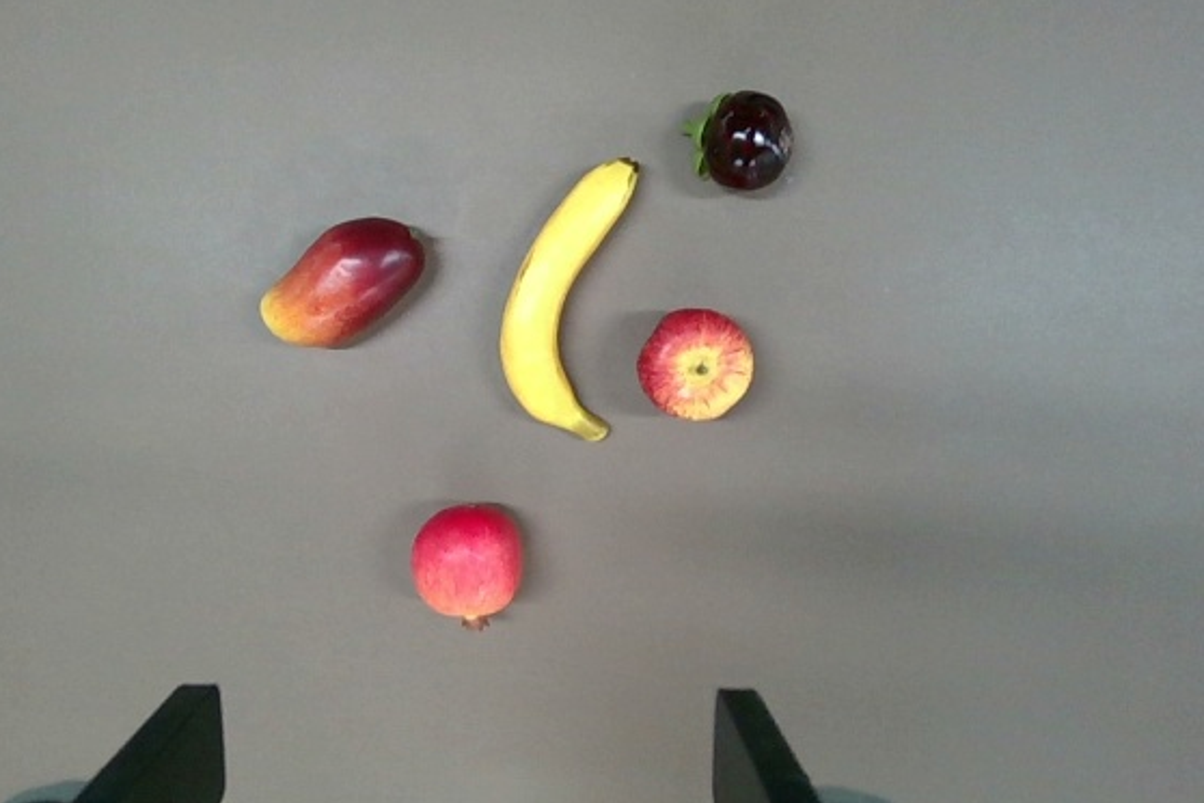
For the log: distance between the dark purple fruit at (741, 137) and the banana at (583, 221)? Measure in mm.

111

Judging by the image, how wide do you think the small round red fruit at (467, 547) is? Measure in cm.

8.2

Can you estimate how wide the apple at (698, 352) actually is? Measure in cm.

7.1

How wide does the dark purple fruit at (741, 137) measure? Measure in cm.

6.0

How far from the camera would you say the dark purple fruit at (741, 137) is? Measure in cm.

51.9

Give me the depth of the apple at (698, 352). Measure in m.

0.526

